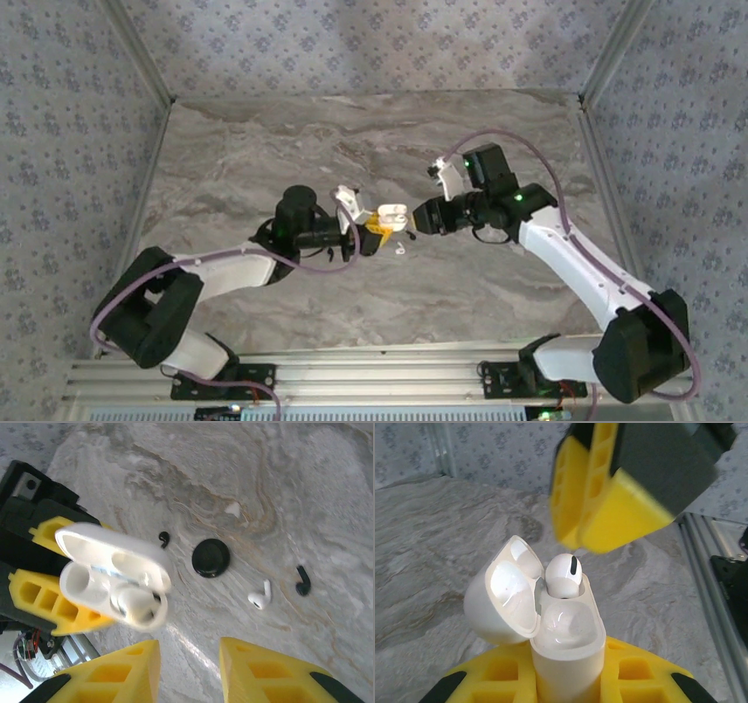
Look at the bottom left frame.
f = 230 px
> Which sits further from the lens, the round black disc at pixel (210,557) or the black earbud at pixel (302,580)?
the round black disc
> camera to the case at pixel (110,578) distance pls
approximately 11.1 cm
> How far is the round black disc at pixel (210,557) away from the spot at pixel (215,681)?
approximately 14.4 cm
